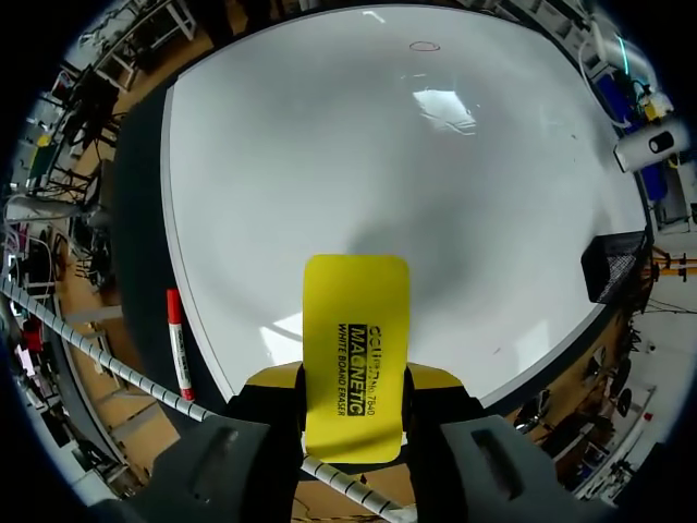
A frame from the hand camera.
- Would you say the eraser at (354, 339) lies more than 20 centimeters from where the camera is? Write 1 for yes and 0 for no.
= 0
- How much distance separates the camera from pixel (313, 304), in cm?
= 9.6
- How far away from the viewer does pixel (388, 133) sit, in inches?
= 7.3
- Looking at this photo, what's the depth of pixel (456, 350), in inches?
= 7.3
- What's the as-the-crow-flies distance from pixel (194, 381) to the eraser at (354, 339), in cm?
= 23.5
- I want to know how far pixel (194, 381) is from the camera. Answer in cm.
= 19.3
